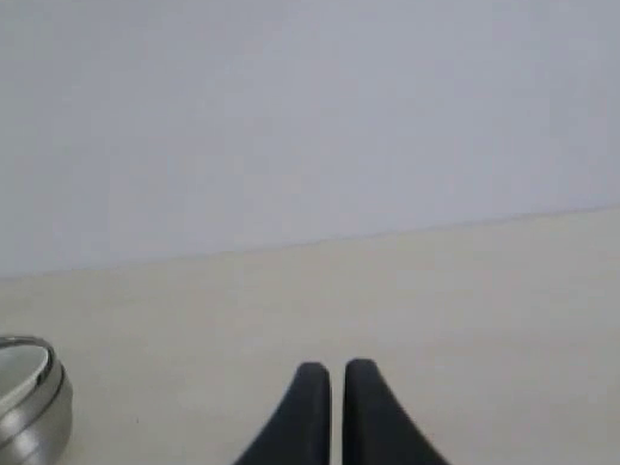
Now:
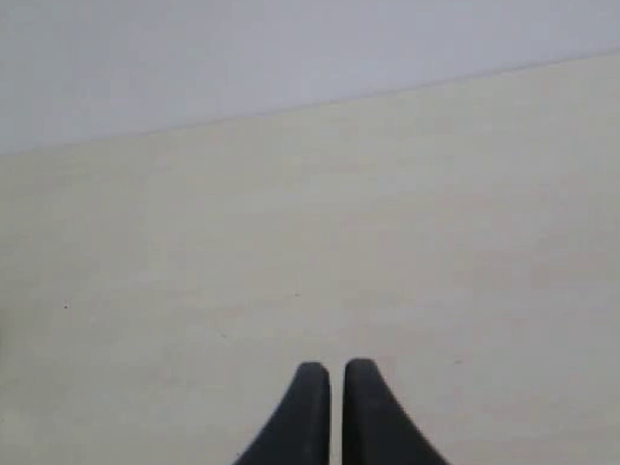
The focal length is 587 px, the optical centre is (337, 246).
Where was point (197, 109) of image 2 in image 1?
[271, 237]
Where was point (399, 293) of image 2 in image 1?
[466, 439]
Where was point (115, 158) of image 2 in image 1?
[193, 280]
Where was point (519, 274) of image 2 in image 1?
[590, 428]
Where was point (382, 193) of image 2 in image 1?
[448, 330]
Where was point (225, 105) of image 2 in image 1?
[297, 235]
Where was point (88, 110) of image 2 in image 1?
[174, 235]
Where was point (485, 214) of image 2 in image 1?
[553, 360]
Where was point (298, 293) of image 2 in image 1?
hidden
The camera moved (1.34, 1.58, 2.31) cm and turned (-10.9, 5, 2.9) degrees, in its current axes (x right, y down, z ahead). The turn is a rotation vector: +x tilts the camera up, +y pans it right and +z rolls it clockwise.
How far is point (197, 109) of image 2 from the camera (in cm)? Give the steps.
Same point in image 1: (271, 237)
Lens distortion: small
Corrected for the turn = (271, 237) rotated by (10.9, -5, -2.9) degrees = (213, 127)
Parallax in y = 127 - 109 = 18 px
Pixels from centre = 127 - 246 = -119 px
Depth = (focal length × move down - pixels from centre × move ahead) / parallax = (587 × 1.58 - (-119) × 2.31) / 18 = (927.46 - (-274.89)) / 18 = 1202.35 / 18 = 66.8 cm
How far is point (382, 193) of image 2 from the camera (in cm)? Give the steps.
Same point in image 1: (448, 330)
Lens distortion: small
Corrected for the turn = (448, 330) rotated by (10.9, -5, -2.9) degrees = (396, 213)
Parallax in y = 213 - 193 = 20 px
Pixels from centre = 213 - 246 = -33 px
Depth = (focal length × move down - pixels from centre × move ahead) / parallax = (587 × 1.58 - (-33) × 2.31) / 20 = (927.46 - (-76.23)) / 20 = 1003.69 / 20 = 50.2 cm
